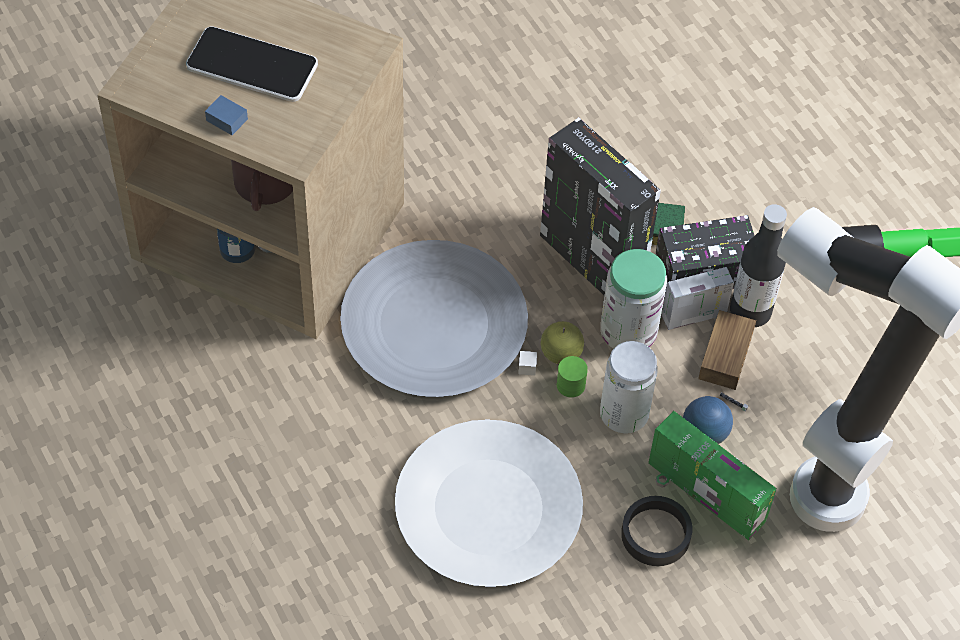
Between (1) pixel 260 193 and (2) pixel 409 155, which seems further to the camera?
(2) pixel 409 155

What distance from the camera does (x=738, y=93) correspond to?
306.6 cm

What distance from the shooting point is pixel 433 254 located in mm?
2870

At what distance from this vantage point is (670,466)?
267.0 cm

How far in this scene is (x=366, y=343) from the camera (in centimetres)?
278.8

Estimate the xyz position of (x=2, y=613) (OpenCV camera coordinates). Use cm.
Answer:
(-60.9, 37.4, 256.6)

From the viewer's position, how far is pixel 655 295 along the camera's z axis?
2.698m

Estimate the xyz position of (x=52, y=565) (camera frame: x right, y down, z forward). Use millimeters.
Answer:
(-553, 318, 2604)

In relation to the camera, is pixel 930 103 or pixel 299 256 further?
pixel 930 103

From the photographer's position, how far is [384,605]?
8.484ft

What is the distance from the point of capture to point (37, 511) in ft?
8.682

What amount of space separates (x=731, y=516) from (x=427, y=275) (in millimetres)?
562

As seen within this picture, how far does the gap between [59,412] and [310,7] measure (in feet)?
2.112

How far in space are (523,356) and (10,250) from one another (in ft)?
2.467

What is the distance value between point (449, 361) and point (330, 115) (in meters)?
0.418

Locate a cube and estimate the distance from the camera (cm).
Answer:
[527,363], 276.4 cm

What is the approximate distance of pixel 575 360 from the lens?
108.06 inches
